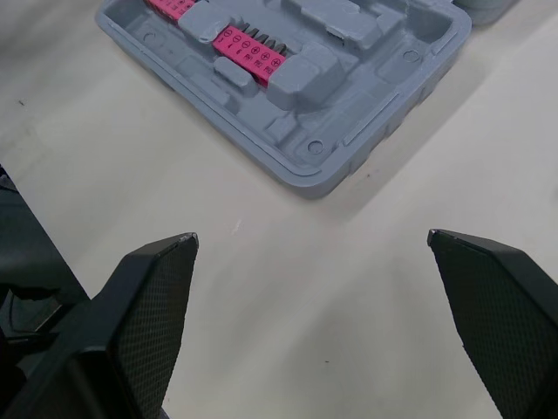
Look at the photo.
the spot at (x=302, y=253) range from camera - 15.7 cm
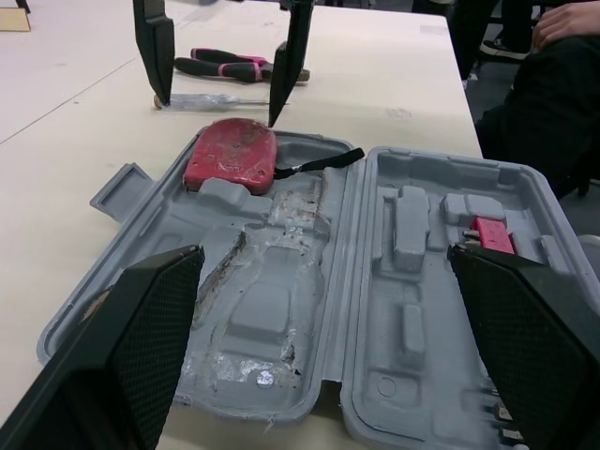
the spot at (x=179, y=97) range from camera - 36.2 cm
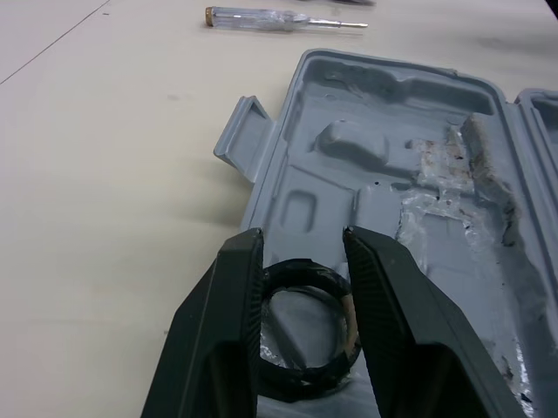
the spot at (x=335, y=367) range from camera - 10.4 cm
